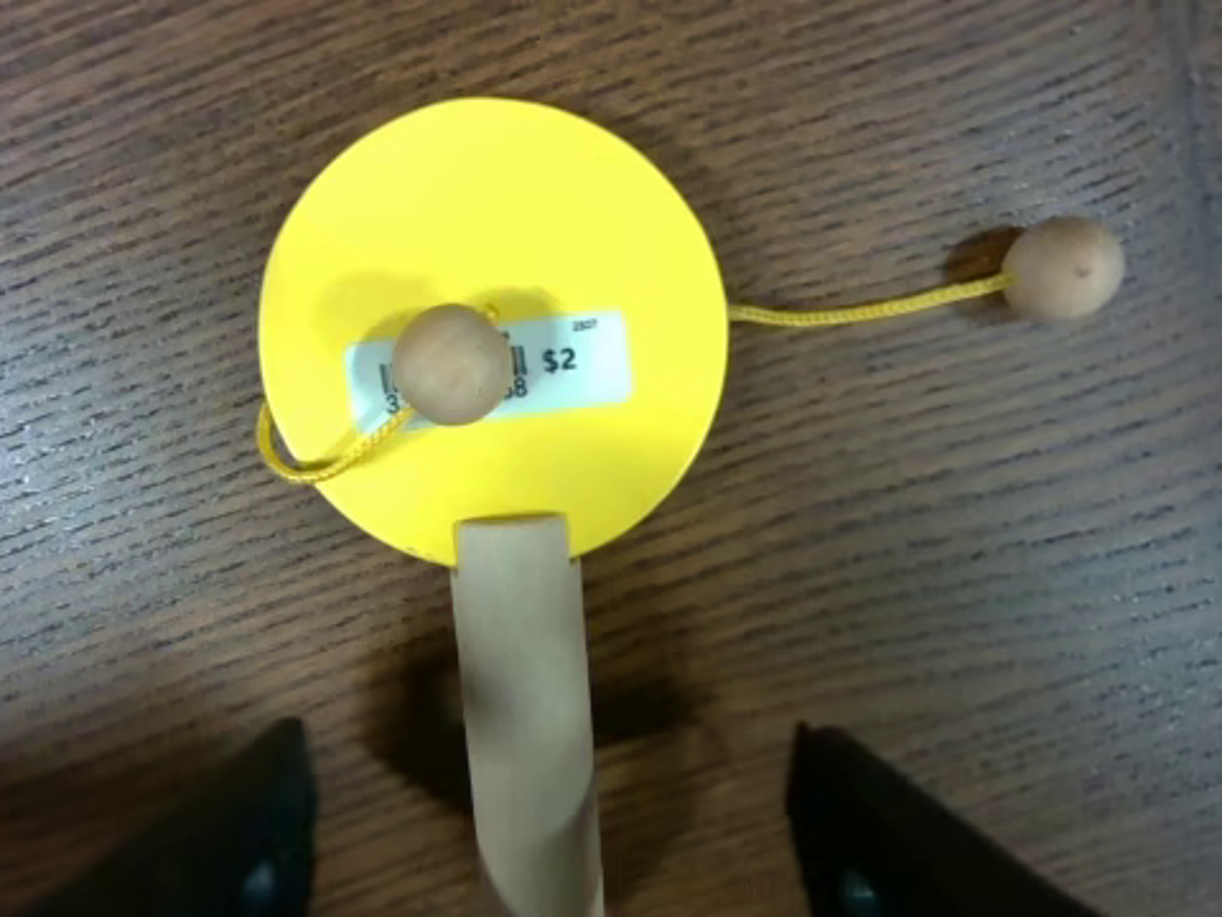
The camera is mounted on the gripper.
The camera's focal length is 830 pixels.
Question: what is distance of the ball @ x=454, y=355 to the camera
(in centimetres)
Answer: 7.8cm.

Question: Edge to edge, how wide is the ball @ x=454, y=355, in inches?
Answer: 0.4in.

